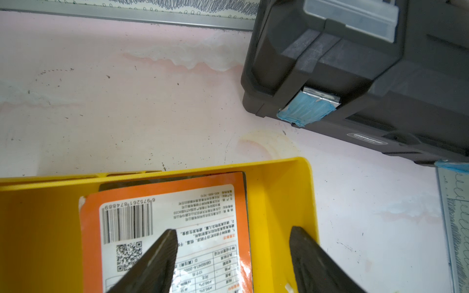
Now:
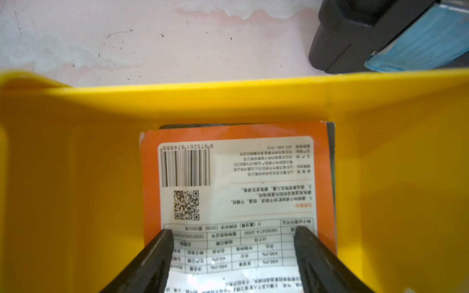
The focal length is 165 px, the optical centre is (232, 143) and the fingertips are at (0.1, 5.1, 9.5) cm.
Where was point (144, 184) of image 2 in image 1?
[84, 245]
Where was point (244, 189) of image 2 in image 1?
[183, 232]
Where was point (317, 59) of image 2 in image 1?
[248, 107]
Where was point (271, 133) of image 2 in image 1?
[203, 184]
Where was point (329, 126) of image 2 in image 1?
[243, 174]
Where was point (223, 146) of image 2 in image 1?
[164, 199]
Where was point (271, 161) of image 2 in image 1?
[204, 206]
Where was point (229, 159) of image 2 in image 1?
[169, 209]
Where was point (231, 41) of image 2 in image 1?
[178, 86]
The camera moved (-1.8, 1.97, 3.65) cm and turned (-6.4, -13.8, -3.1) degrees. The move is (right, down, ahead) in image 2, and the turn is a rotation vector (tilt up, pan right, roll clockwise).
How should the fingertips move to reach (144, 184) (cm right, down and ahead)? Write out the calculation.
Match in image 1: (84, 245)
Lens distortion: small, but non-square pixels can throw off triangulation
Depth ≈ 9.5 cm
Right of the camera ≈ -5.0 cm
Down from the camera ≈ 2.2 cm
From the fingertips = (right, down, depth) - fingertips = (-5.0, 2.2, 9.5) - (0.1, 5.1, 9.5) = (-5.1, -2.9, 0.0) cm
Is that point where the fingertips would close? no
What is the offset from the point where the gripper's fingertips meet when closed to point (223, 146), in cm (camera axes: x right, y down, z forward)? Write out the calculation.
Match in image 1: (164, 199)
Lens distortion: small, but non-square pixels can throw off triangulation
Depth ≈ 9.5 cm
Right of the camera = (x - centre x) · depth / focal length = (223 - 232) · 9.5 / 165 = -0.5 cm
Down from the camera = (y - centre y) · depth / focal length = (146 - 143) · 9.5 / 165 = 0.2 cm
From the fingertips = (right, down, depth) - fingertips = (-0.5, 0.2, 9.5) - (0.1, 5.1, 9.5) = (-0.6, -4.9, 0.0) cm
Is that point where the fingertips would close? no
